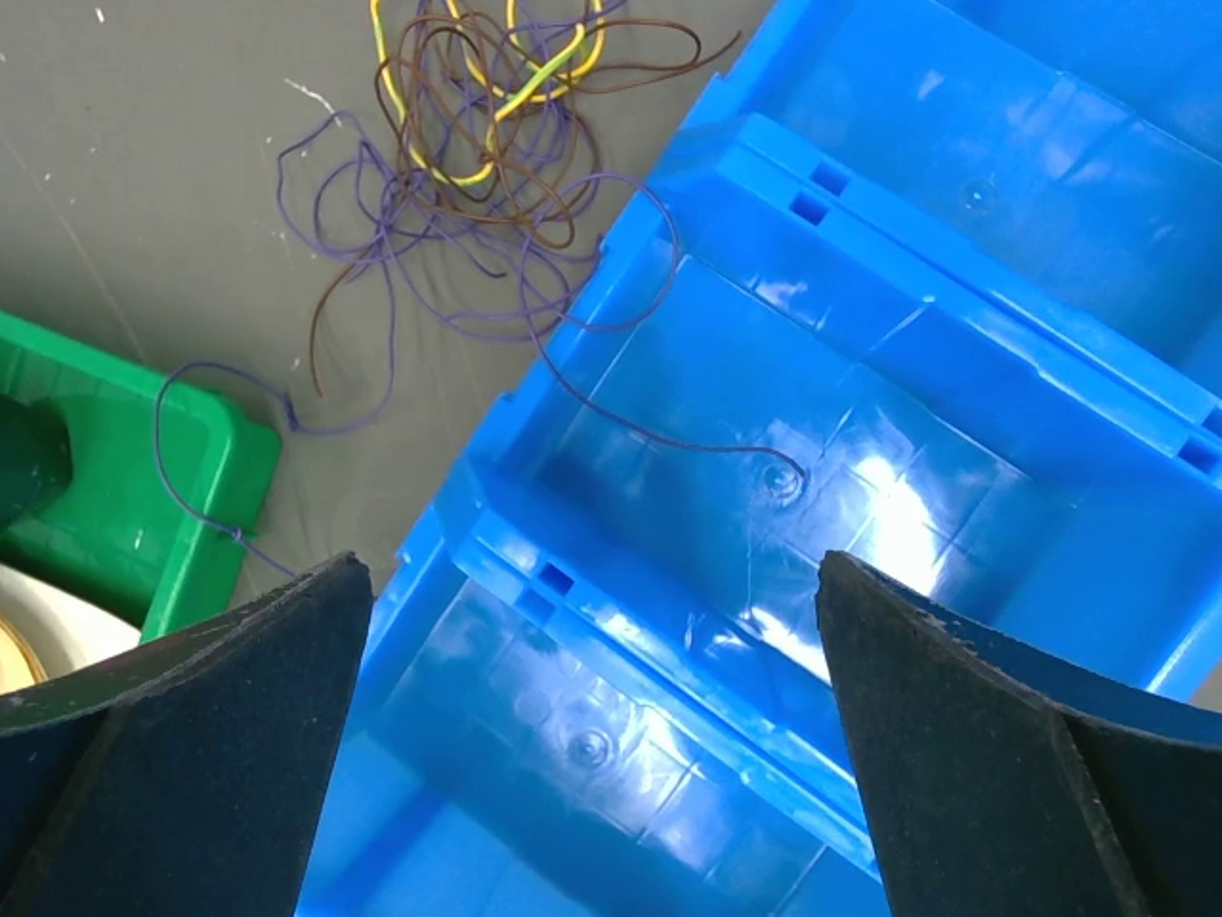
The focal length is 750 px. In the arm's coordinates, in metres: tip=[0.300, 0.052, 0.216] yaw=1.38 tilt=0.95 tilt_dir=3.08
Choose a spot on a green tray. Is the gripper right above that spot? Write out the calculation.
Green tray: pixel (111, 543)
Where the gripper would land: (671, 538)
Gap right in the image ≈ -0.292 m
Gap up in the image ≈ -0.007 m
Image right, in the arm's axes = (cos(yaw), sin(yaw)) = (cos(1.38), sin(1.38)) = (0.190, 0.982)
Image up, in the arm's axes = (-sin(yaw), cos(yaw)) = (-0.982, 0.190)
Move = gap right * image right + gap up * image up = -0.292 * (0.190, 0.982) + (-0.007) * (-0.982, 0.190) = (-0.049, -0.288) m
Target = tip + move = (0.300, 0.052) + (-0.049, -0.288) = (0.251, -0.236) m
Length of the move = sqrt((-0.049)^2 + (-0.288)^2) = 0.292 m
Lined up (within 0.02 m)? 0.292 >= 0.02, so no
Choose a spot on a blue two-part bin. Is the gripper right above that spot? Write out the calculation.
Blue two-part bin: pixel (596, 726)
Where the gripper would land: (671, 538)
Gap right in the image ≈ -0.034 m
Gap up in the image ≈ -0.088 m
Image right, in the arm's axes = (cos(yaw), sin(yaw)) = (cos(1.38), sin(1.38)) = (0.190, 0.982)
Image up, in the arm's axes = (-sin(yaw), cos(yaw)) = (-0.982, 0.190)
Move = gap right * image right + gap up * image up = -0.034 * (0.190, 0.982) + (-0.088) * (-0.982, 0.190) = (0.080, -0.050) m
Target = tip + move = (0.300, 0.052) + (0.080, -0.050) = (0.380, 0.002) m
Length of the move = sqrt(0.080^2 + (-0.050)^2) = 0.094 m
Lined up (within 0.02 m)? 0.094 >= 0.02, so no
